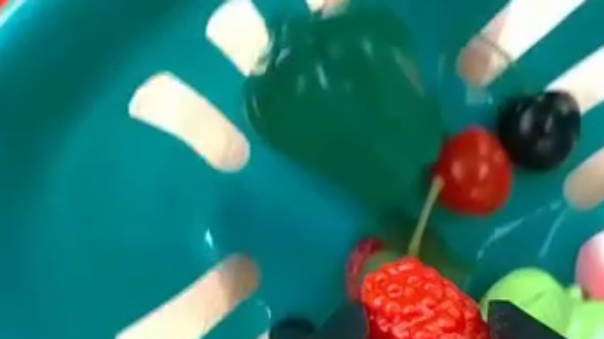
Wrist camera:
Would moving the red strawberry at pixel [425, 330] rightward in the camera view bring it horizontally closer to the black berry?
yes
In image pixel coordinates, with x growing rightward, does the red strawberry at pixel [425, 330] have a larger x value than the black berry?
no
Dragging the red cherry at pixel [474, 169] to the right in the image: toward the centre or away from the centre?
away from the centre
If the rule is 'grab the black berry unless it is closer to the camera than the red strawberry at pixel [425, 330]', should the black berry be grabbed?
yes
